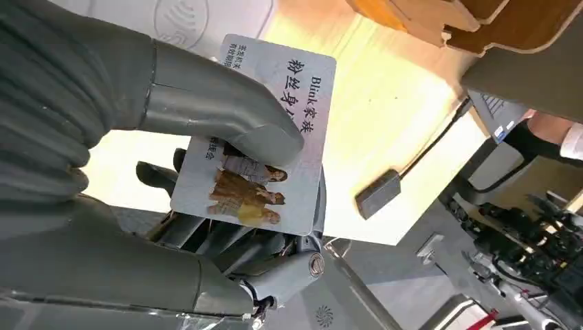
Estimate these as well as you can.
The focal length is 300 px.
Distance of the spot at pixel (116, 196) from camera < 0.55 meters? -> Yes.
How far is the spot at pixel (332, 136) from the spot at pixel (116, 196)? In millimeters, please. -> 216 millimeters.
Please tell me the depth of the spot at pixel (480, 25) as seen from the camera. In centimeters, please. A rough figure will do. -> 17 centimeters.
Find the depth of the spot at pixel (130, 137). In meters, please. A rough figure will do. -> 0.22 meters.
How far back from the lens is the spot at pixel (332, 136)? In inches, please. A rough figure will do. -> 13 inches.
